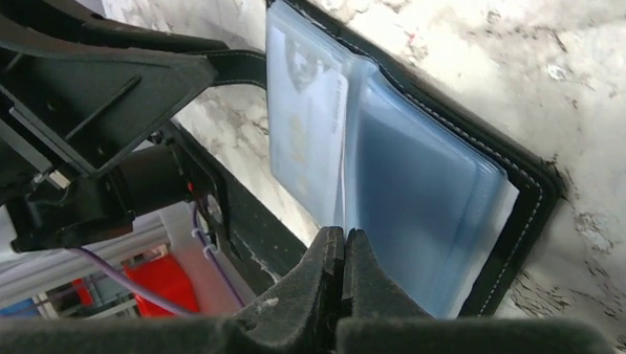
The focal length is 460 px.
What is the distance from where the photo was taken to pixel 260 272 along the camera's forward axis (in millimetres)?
391

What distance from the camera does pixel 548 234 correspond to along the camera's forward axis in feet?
0.407

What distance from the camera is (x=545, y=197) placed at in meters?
0.116

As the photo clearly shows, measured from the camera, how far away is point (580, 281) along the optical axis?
0.119 m

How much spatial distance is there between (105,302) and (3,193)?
228.0 cm

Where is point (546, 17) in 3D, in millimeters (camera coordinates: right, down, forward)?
(56, -39, 104)

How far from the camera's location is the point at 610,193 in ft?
0.340

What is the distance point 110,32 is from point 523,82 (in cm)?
21.5

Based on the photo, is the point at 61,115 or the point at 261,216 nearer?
the point at 61,115

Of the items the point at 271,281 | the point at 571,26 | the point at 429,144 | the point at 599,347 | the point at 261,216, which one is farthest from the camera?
the point at 271,281

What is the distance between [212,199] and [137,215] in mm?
86

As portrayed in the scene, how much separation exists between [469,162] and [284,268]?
22.7 centimetres

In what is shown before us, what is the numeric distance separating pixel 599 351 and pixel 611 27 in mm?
88

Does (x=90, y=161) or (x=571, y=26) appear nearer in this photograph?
(x=571, y=26)

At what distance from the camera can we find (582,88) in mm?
102

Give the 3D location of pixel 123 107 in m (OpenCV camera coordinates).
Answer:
(-0.093, -0.034, 0.236)

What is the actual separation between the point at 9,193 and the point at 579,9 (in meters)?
0.315

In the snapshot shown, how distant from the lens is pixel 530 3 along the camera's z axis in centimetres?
10.7

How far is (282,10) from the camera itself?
0.197 meters

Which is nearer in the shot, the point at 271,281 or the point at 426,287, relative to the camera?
the point at 426,287

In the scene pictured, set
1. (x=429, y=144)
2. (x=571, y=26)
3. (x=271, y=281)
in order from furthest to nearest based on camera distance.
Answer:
(x=271, y=281) → (x=429, y=144) → (x=571, y=26)

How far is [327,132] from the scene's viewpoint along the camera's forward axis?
0.191 metres

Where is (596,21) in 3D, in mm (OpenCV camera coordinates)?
(63, -35, 94)
